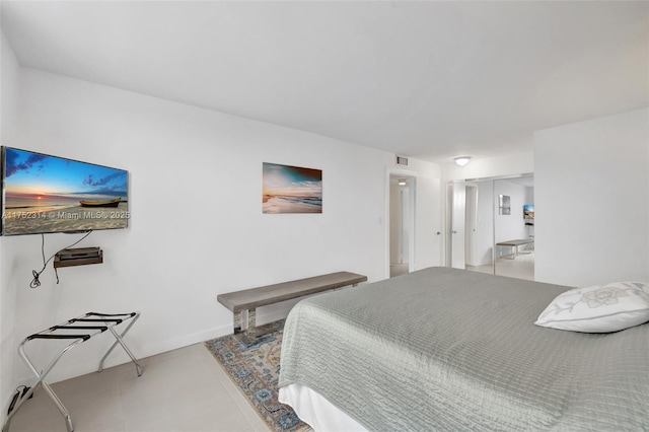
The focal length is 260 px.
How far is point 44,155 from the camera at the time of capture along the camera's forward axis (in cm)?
170

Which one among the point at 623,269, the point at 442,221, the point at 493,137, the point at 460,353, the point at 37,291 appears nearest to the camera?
the point at 460,353

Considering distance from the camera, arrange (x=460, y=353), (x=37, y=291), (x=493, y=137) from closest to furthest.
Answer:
(x=460, y=353)
(x=37, y=291)
(x=493, y=137)

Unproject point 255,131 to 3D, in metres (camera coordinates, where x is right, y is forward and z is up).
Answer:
(-0.83, 3.13, 1.01)

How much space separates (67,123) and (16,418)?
6.91 feet

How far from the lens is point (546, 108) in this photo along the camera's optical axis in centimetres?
276

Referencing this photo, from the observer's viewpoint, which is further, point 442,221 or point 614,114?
point 442,221

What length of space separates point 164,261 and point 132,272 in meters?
0.27

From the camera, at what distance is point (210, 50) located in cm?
182

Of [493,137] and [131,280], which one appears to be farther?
[493,137]

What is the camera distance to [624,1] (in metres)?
1.40

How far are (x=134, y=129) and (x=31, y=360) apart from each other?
2.00m

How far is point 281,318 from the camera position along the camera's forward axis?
332 centimetres

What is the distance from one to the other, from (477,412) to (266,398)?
1.47 meters

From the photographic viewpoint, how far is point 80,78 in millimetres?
2160

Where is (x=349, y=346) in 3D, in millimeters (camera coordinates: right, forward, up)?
(129, 1366, -676)

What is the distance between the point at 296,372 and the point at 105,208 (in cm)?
197

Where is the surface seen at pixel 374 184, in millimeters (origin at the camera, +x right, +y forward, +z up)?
(855, 4484, 544)

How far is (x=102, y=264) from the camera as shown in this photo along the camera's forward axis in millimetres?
2264

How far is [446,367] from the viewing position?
103cm

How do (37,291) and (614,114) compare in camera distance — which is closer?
(37,291)

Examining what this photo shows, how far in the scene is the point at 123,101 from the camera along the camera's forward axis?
7.72 feet
